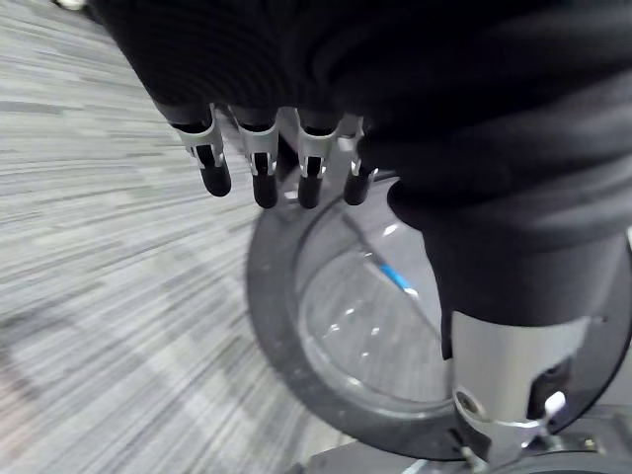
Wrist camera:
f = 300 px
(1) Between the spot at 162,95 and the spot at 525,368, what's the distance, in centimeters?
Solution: Roughly 13.0 cm.
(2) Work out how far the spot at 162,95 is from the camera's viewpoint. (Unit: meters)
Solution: Approximately 0.088 m.
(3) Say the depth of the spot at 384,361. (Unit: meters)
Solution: Approximately 0.300 m.
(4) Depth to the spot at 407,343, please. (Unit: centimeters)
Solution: Roughly 30.2 cm.
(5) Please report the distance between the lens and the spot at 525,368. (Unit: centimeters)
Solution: About 8.4 cm.
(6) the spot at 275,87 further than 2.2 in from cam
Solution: Yes
